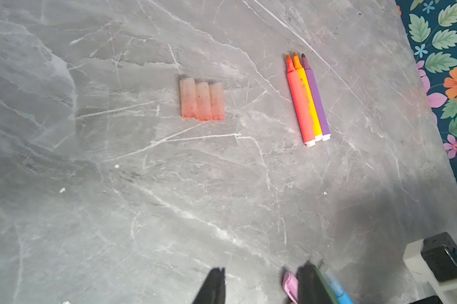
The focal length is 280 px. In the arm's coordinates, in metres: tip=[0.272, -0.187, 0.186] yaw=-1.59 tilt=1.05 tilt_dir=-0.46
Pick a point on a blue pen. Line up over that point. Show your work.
Blue pen: at (343, 298)
Spot straight below the gripper: (128, 273)
Offset right in the image ≈ 0.007 m
Offset up in the image ≈ -0.003 m
Image right, in the arm's axes = (cos(yaw), sin(yaw)) = (cos(-1.59), sin(-1.59)) = (-0.019, -1.000)
Image up, in the arm's axes = (-sin(yaw), cos(yaw)) = (1.000, -0.019)
Move = offset right × image right + offset up × image up = 0.007 × (-0.019, -1.000) + (-0.003) × (1.000, -0.019) = (-0.003, -0.007) m
New position = tip + move = (0.272, -0.187) + (-0.003, -0.007) = (0.269, -0.194) m
Distance to move = √((-0.003)² + (-0.007)²) = 0.008 m
Already lined up (within 0.02 m)? 0.008 < 0.02, so yes
